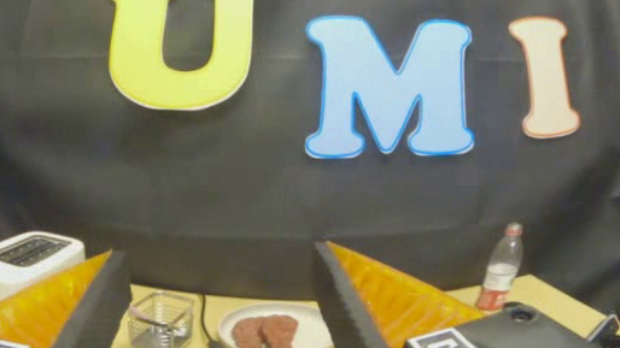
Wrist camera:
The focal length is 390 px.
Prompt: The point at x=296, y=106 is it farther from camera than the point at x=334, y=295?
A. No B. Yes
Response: B

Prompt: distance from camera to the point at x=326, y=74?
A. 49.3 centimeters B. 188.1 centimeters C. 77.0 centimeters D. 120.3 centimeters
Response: C

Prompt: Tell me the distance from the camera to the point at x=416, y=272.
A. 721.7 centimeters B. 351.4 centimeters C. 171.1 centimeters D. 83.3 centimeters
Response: D

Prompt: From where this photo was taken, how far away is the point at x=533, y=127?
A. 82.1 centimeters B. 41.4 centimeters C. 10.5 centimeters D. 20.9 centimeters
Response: A

